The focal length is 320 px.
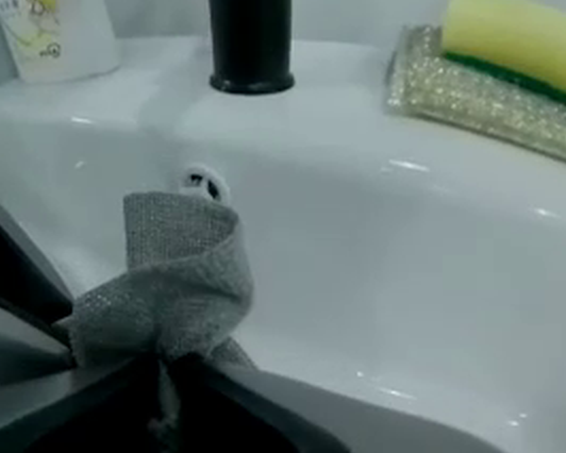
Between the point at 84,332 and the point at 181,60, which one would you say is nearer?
the point at 84,332

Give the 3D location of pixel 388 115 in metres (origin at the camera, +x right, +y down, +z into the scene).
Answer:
(0.049, -0.048, 0.145)

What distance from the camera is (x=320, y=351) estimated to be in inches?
6.96

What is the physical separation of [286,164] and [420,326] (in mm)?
98

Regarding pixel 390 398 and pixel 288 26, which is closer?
pixel 288 26

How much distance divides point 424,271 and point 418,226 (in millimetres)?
21

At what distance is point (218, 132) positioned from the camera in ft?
0.437

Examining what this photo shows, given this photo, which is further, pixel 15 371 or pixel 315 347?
pixel 315 347

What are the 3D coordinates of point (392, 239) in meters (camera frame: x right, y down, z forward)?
(0.044, 0.005, 0.136)

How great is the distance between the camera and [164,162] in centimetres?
14.3

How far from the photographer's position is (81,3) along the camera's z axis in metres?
0.146

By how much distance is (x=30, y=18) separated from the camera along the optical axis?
135mm

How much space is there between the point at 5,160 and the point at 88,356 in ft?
0.586

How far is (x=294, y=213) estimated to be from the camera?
0.141m

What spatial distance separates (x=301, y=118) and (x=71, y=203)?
0.154m

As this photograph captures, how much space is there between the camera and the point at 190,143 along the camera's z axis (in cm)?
13.4

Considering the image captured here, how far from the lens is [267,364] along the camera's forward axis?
0.177 meters

